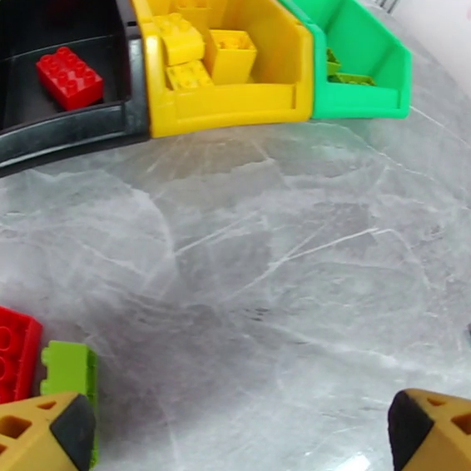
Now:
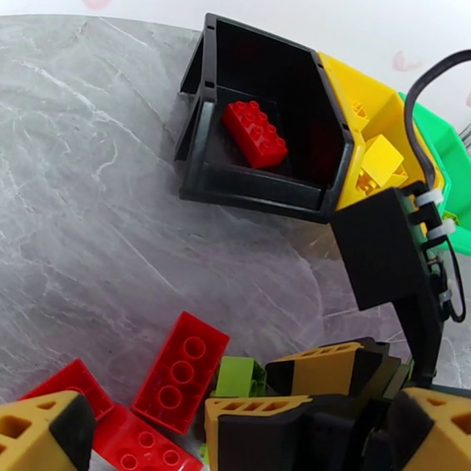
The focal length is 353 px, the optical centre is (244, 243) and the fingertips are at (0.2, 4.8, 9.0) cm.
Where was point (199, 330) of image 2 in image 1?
[3, 319]
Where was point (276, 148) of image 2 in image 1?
[85, 82]
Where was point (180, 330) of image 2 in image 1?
out of view
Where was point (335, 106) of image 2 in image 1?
[124, 9]
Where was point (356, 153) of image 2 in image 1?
[148, 46]
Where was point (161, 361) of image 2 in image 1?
out of view
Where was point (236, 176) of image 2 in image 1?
[15, 137]
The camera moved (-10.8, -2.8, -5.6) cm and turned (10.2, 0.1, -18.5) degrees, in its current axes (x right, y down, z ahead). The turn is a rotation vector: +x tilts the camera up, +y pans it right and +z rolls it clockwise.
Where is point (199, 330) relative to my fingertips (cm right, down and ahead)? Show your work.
Same point in image 1: (3, 319)
Lens distortion: too large to triangulate
Estimated depth ≈ 19.5 cm
Right of the camera ≈ -2.6 cm
Down from the camera ≈ 5.0 cm
Offset = (right, down, depth) − fingertips = (-2.6, 5.0, 19.5) − (0.2, 4.8, 9.0) = (-2.8, 0.2, 10.5) cm
Between the fingers? no
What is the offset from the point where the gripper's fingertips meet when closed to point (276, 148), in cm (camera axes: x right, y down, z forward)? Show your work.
Same point in image 1: (85, 82)
Lens distortion: too large to triangulate
Estimated depth ≈ 29.6 cm
Right of the camera ≈ 2.8 cm
Down from the camera ≈ -8.2 cm
Offset = (right, down, depth) − fingertips = (2.8, -8.2, 29.6) − (0.2, 4.8, 9.0) = (2.6, -13.0, 20.6) cm
Between the fingers? no
